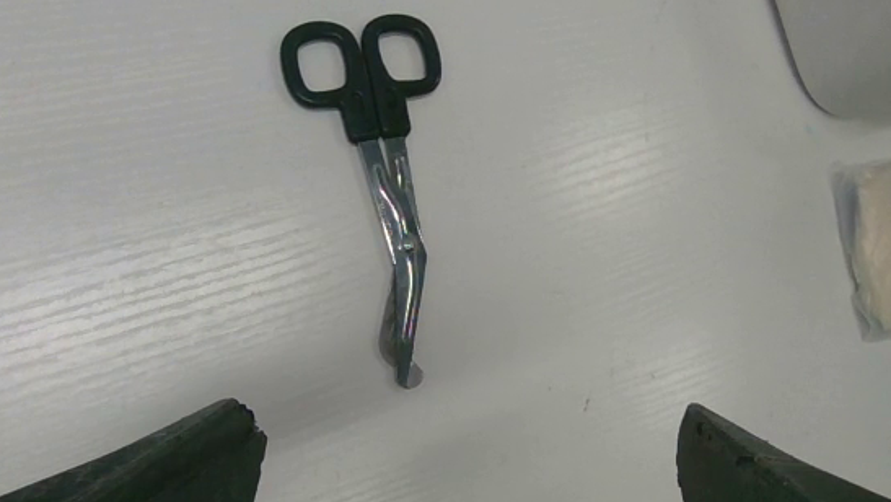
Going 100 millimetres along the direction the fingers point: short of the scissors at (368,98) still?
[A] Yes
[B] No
A
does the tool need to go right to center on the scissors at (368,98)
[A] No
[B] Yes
A
